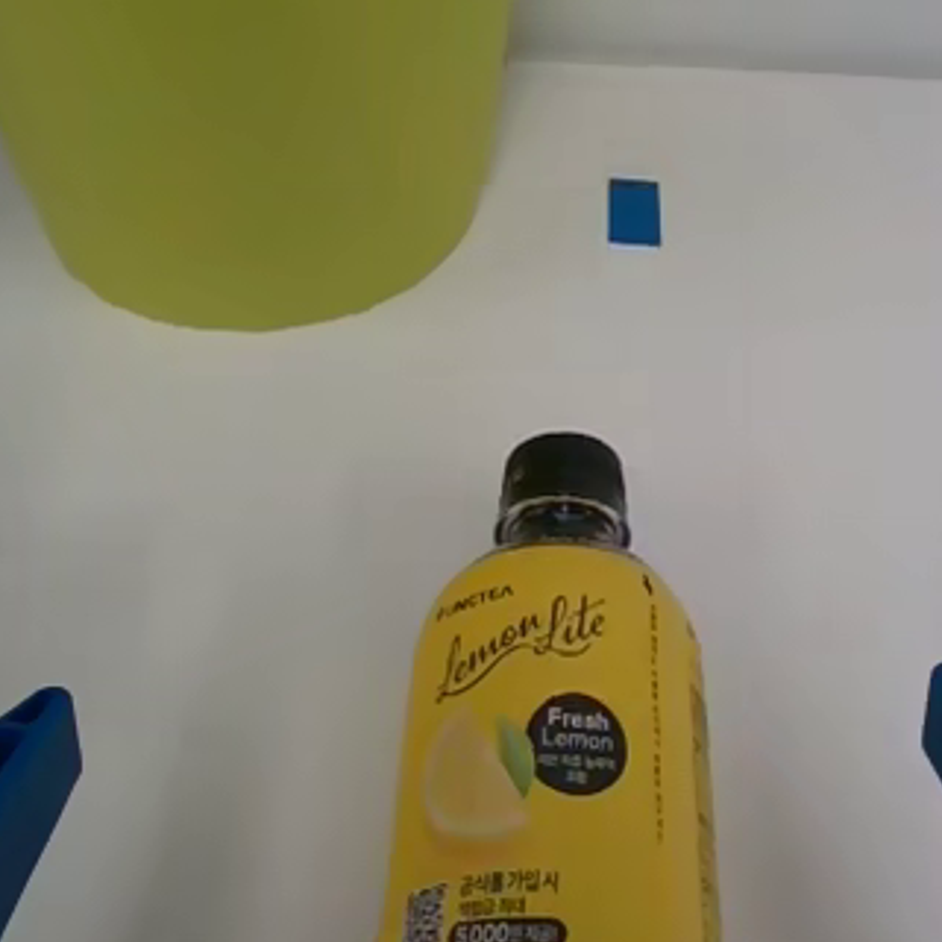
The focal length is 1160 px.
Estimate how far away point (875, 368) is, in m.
0.367
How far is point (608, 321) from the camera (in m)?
0.376
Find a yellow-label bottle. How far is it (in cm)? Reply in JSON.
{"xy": [550, 902], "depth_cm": 18.9}
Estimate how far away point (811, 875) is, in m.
0.256
